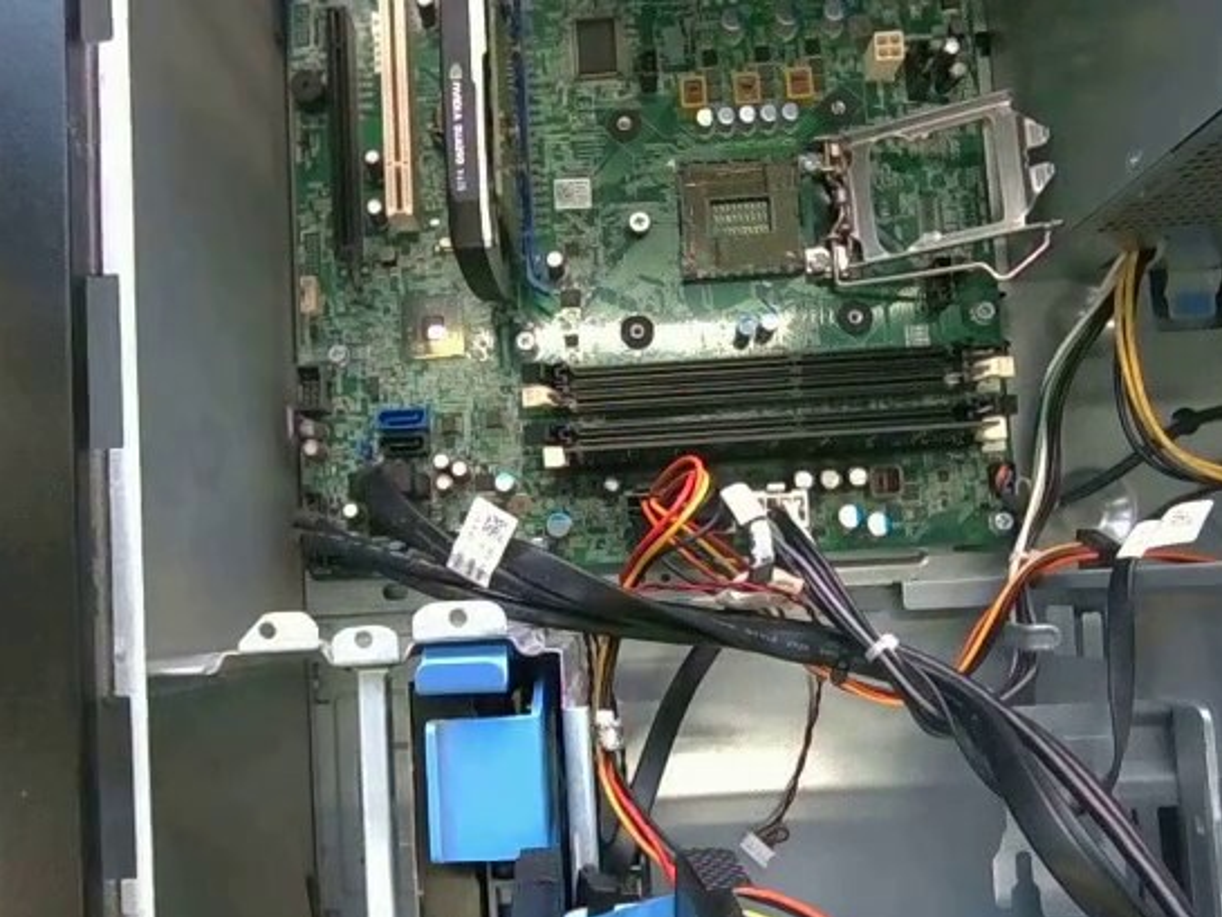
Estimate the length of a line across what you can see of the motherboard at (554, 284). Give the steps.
True span ~ 24.1 cm
Edge pixels: (297, 284), (996, 284)
Span in pixels = 996 - 297 = 699 px
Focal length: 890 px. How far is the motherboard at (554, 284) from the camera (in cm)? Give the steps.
Distance from the camera = focal length * true span / span in pixels = 890 * 24.1 / 699 = 30.7 cm
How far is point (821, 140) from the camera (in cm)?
30.6
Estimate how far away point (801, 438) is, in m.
0.27
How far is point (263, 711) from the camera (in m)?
0.27
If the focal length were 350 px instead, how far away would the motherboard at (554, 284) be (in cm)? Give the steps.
Distance from the camera = focal length * true span / span in pixels = 350 * 24.1 / 699 = 12.1 cm
